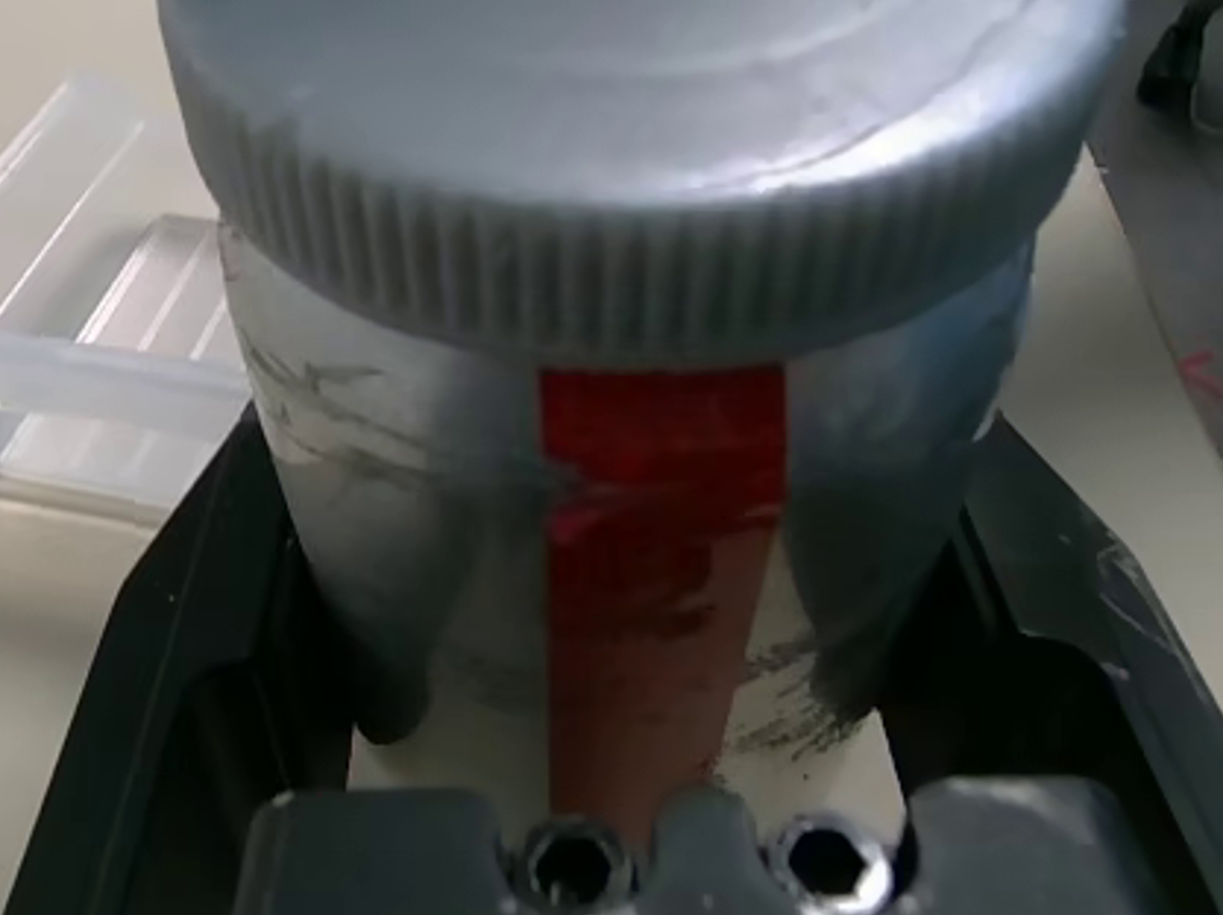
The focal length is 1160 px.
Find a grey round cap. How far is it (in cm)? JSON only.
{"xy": [585, 51], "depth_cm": 5.9}
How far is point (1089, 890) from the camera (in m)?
0.06
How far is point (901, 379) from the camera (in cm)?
6.4
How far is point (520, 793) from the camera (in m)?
0.09
